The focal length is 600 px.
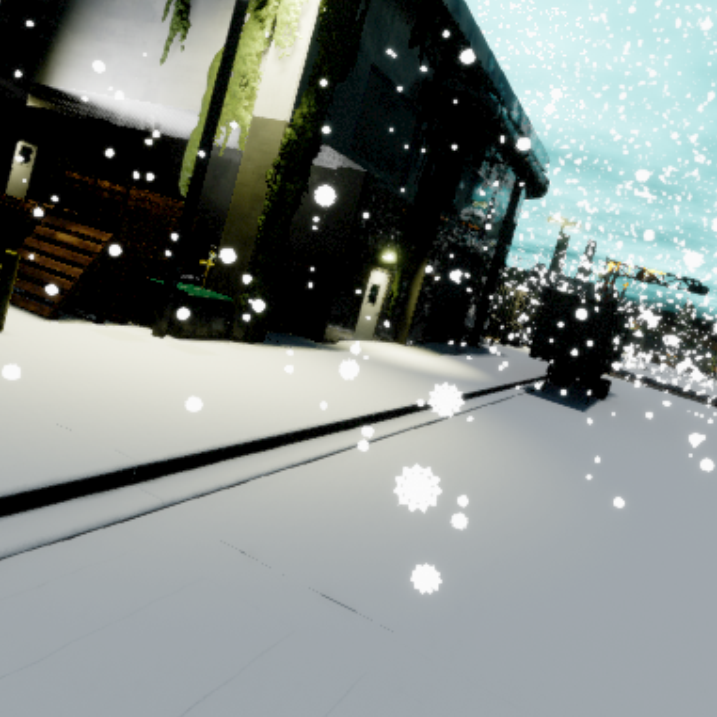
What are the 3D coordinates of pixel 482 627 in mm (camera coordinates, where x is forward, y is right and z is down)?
(4943, 1009, 2136)

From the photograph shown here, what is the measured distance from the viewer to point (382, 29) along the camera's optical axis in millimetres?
15577

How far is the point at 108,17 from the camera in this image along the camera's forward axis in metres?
15.8

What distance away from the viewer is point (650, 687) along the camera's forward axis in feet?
15.4

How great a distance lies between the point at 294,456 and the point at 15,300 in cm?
732

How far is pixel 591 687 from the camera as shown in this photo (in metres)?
4.51

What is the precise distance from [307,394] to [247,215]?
496cm

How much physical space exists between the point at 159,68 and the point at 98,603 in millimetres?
14437

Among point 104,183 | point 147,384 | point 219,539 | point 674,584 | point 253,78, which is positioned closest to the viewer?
point 219,539

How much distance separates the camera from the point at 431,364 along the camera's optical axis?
62.6 feet

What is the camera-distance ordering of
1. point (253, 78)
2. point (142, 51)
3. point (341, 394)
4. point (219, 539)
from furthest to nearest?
point (142, 51), point (253, 78), point (341, 394), point (219, 539)

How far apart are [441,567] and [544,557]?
154 cm

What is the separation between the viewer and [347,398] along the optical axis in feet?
35.6

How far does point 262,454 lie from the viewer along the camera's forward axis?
24.3 feet

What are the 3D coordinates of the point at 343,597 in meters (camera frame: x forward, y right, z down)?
(4.87, -0.10, 1.85)

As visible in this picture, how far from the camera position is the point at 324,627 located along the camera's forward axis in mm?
4441

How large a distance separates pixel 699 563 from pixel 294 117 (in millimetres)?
11026

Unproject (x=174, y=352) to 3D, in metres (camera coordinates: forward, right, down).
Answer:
(10.80, -3.20, -0.14)

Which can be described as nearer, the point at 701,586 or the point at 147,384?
the point at 701,586

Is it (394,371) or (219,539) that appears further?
(394,371)

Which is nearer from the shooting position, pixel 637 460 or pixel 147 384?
pixel 147 384

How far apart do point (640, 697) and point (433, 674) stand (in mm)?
1648

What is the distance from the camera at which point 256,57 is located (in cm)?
1356
